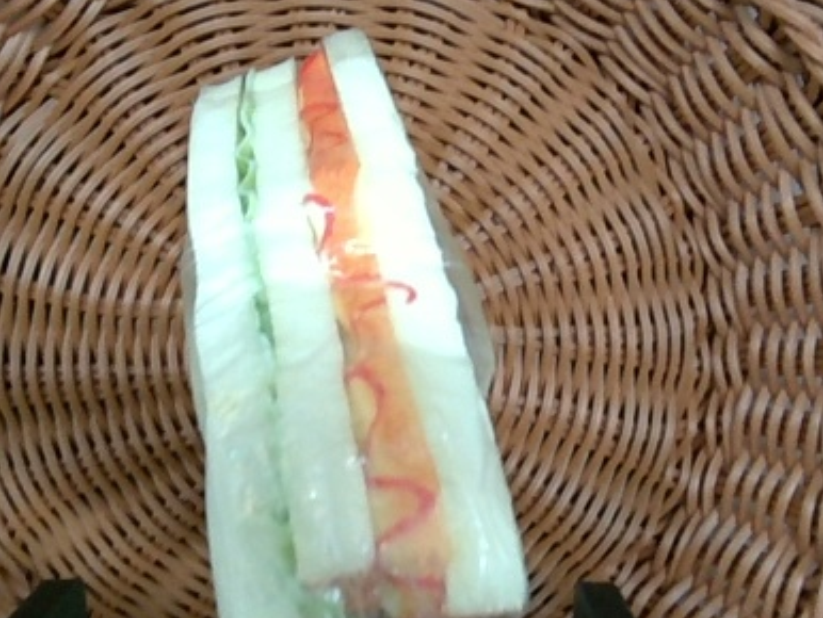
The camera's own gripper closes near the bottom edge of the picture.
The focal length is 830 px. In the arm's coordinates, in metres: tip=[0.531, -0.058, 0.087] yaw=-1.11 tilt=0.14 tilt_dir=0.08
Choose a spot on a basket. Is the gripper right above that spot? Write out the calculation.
Basket: pixel (651, 109)
Where the gripper would land: (336, 597)
Error right in the picture ≈ 0.089 m
Error up in the picture ≈ 0.112 m
Picture right, in the arm's axes = (cos(yaw), sin(yaw)) = (cos(-1.11), sin(-1.11)) = (0.445, -0.896)
Picture up, in the arm's axes = (-sin(yaw), cos(yaw)) = (0.896, 0.445)
Move = error right · picture right + error up · picture up = 0.089 · (0.445, -0.896) + 0.112 · (0.896, 0.445) = (0.140, -0.030) m
Goal = tip + move = (0.531, -0.058) + (0.140, -0.030) = (0.671, -0.088) m
Distance to move = √(0.140² + (-0.030)²) = 0.143 m
Lined up (within 0.02 m)? 0.143 ≥ 0.02, so no
